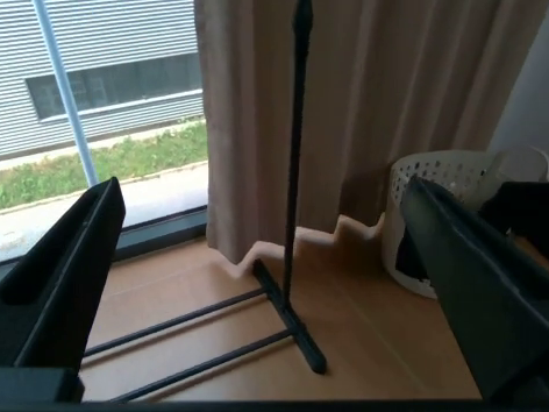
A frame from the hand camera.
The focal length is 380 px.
camera to point <165, 77> distance pls
(Unit: cm) 117.3 centimeters.
What's the depth of point <185, 141> in this frame? (Unit: cm) 130.7 centimeters.
Which of point <42, 22> or point <138, 112> is the shorter distance from the camera? Point <42, 22>.
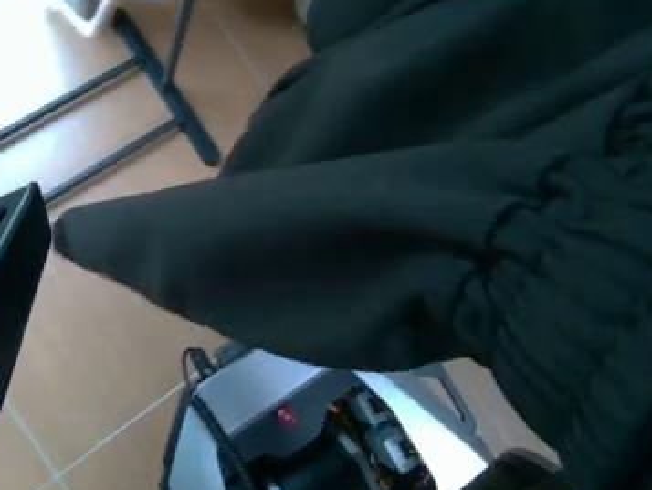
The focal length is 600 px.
camera to point <433, 408> distance pls
(Unit: cm) 112.5 centimeters.
What's the depth of point <442, 472> in this frame? (Unit: cm) 112.3 centimeters.
Which of point <278, 441> or point <0, 83> is the shorter distance from the camera? Point <278, 441>.
